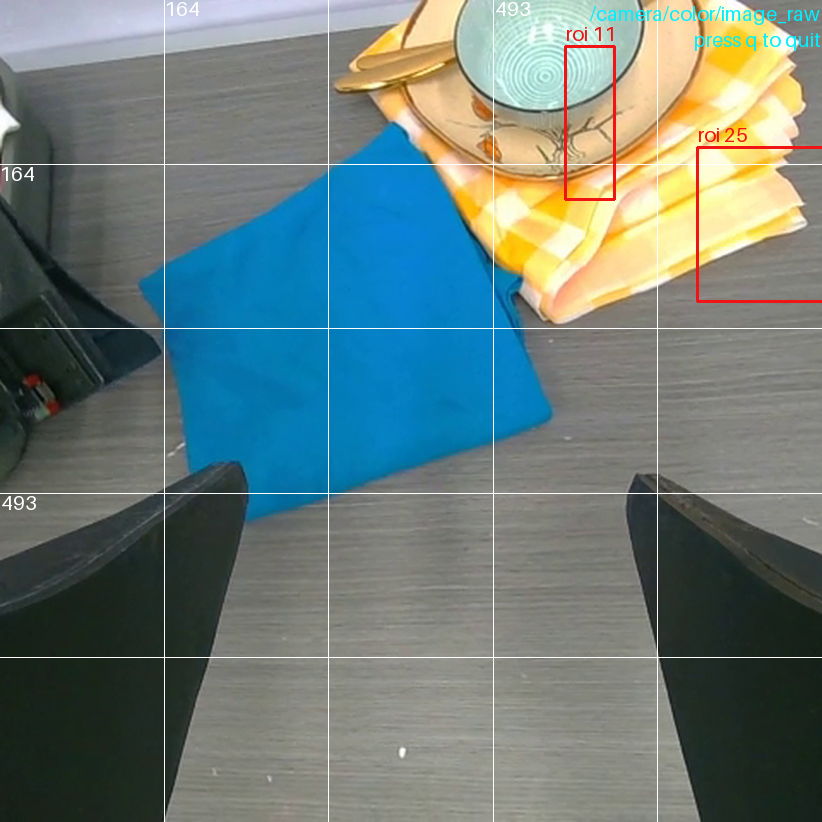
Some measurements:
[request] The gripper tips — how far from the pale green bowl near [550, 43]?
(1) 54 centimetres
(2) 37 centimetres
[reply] (2)
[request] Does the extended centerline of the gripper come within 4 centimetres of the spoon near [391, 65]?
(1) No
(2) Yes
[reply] (1)
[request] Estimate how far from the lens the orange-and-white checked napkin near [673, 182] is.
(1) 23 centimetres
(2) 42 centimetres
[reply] (2)
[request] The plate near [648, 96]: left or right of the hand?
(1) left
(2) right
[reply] (2)
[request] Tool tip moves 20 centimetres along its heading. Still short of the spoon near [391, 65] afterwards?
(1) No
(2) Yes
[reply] (2)
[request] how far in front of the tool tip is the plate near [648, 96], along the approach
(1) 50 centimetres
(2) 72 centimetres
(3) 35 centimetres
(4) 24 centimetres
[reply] (3)
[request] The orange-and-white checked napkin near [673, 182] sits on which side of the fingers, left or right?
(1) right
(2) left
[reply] (1)
